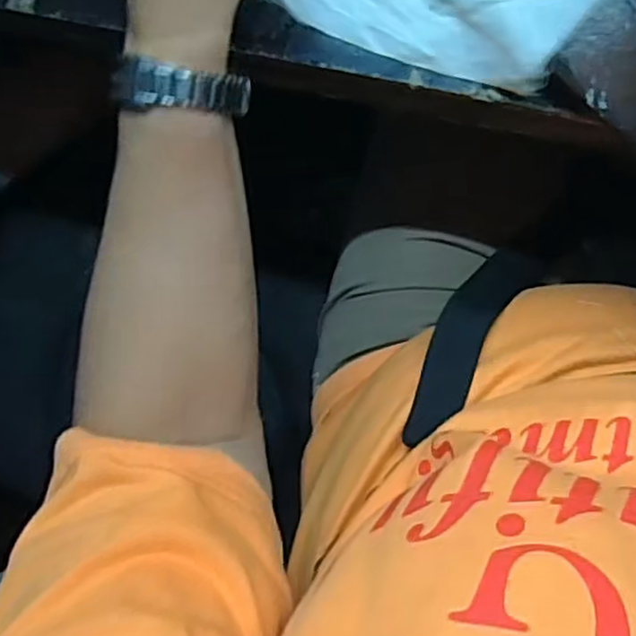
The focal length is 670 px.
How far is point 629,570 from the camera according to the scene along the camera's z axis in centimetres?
20.9

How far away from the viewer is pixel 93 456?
30.8cm

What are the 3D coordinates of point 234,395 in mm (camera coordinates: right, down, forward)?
(-36, 32, 345)

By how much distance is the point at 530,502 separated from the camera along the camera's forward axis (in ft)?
0.76

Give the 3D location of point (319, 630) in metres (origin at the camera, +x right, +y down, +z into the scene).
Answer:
(0.004, 0.089, 0.225)

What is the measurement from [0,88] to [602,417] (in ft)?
1.52

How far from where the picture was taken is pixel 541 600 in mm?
205

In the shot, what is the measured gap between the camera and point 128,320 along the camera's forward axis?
32.6cm

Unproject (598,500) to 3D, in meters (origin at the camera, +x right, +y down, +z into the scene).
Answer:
(0.098, 0.061, 0.234)

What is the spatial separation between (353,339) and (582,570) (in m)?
0.29

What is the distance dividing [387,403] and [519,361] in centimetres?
8.2

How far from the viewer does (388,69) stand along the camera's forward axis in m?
0.33

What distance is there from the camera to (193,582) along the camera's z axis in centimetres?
26.5

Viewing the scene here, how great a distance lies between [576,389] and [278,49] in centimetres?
22.7

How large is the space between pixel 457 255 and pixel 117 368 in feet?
0.71

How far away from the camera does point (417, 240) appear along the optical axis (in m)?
0.44

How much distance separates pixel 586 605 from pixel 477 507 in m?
0.05

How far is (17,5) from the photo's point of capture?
0.38 meters
